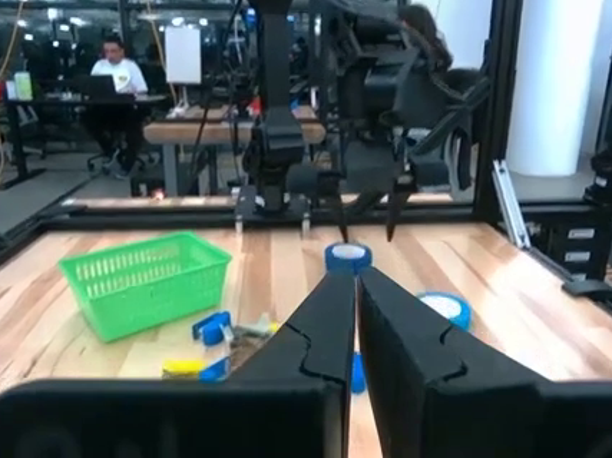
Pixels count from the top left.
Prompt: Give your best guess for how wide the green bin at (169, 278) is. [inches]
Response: 6.0 in.

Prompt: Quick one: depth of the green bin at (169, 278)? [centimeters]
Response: 45.8 cm.

